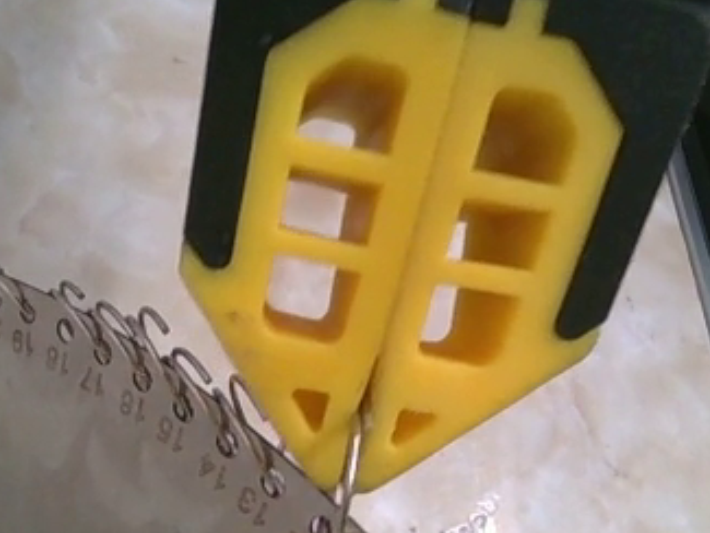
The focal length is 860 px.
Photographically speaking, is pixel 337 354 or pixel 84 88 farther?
pixel 84 88

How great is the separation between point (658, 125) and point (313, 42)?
0.125 ft

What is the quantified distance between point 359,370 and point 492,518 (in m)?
0.164

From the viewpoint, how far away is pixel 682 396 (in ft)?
0.977

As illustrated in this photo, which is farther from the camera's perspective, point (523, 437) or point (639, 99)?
point (523, 437)

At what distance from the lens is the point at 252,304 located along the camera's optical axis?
0.100 meters

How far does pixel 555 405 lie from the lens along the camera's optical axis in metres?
0.281

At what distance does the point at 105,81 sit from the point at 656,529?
24.1cm

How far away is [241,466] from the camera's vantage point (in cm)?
12.5

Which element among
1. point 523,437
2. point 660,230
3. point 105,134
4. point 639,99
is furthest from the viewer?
point 660,230

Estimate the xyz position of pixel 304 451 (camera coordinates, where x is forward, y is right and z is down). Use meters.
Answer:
(0.108, -0.006, 0.023)

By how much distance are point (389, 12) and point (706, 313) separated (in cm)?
27.5

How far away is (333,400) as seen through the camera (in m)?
0.105

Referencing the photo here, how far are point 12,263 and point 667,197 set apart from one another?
0.257 metres

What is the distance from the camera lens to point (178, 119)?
0.311 meters

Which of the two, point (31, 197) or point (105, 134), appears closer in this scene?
point (31, 197)

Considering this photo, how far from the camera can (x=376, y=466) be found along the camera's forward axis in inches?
4.29

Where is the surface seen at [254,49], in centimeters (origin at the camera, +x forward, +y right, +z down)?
(8.9, -1.0, -2.2)

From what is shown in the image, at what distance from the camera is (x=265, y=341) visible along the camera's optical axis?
10.2 cm

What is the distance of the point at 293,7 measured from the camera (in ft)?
0.288

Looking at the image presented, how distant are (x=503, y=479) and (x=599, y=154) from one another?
18.3 cm

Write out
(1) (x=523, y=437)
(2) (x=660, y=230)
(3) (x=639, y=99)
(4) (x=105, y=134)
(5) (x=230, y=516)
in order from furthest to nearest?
(2) (x=660, y=230)
(4) (x=105, y=134)
(1) (x=523, y=437)
(5) (x=230, y=516)
(3) (x=639, y=99)

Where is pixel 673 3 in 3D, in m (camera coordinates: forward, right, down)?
(0.089, 0.033, -0.027)
